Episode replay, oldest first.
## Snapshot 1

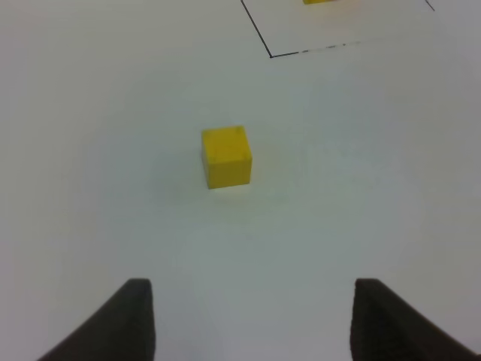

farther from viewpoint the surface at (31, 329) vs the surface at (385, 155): the surface at (385, 155)
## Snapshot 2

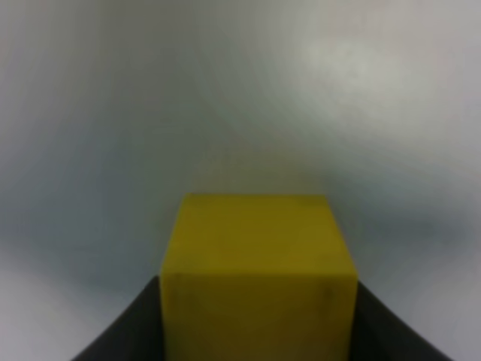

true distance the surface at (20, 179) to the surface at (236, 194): 70 mm
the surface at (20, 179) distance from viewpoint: 150 mm
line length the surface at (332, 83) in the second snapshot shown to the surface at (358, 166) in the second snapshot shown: 27 mm
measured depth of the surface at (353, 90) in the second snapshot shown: 130 mm
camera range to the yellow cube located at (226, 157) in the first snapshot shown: 395 mm
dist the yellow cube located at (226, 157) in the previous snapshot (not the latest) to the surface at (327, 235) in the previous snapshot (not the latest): 111 mm
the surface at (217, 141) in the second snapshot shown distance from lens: 140 mm
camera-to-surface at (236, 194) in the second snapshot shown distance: 145 mm
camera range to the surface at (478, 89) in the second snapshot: 128 mm
